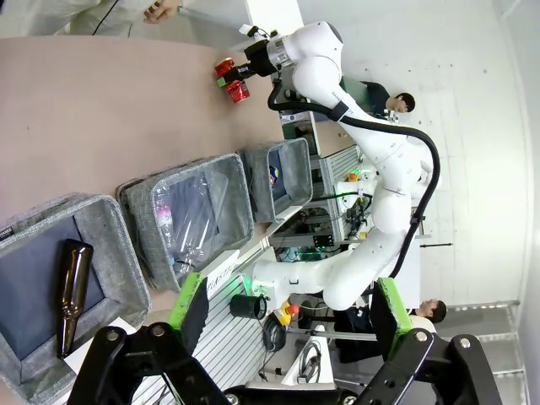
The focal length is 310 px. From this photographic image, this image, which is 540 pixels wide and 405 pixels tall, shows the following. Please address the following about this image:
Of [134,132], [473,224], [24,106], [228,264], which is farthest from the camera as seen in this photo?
[473,224]

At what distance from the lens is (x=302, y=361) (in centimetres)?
114.8

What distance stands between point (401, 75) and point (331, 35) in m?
2.492

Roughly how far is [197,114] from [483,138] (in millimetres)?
2947

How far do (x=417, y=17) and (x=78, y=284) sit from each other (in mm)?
3218

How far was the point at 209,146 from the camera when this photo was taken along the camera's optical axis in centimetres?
76.9

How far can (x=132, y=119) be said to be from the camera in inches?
22.28

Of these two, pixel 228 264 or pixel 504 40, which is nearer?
pixel 228 264

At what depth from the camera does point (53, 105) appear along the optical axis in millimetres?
414

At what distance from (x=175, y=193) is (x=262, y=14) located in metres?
0.904

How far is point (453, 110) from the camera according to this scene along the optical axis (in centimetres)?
254.4

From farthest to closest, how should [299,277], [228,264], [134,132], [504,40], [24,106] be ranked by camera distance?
[504,40] → [299,277] → [228,264] → [134,132] → [24,106]

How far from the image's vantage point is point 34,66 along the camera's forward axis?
1.219 ft

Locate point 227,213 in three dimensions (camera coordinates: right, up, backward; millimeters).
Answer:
(-106, -15, -760)

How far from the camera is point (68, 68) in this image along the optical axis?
1.420ft

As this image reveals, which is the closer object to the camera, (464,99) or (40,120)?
(40,120)

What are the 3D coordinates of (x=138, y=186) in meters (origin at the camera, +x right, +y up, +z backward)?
(-0.231, 0.036, -0.507)

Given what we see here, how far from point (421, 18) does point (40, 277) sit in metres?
3.266

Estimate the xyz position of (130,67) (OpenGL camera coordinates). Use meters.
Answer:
(-0.296, 0.295, -0.558)

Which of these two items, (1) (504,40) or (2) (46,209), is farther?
(1) (504,40)

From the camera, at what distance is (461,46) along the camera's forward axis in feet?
7.344

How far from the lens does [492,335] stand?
2689 mm

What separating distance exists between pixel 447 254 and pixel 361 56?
2374 millimetres
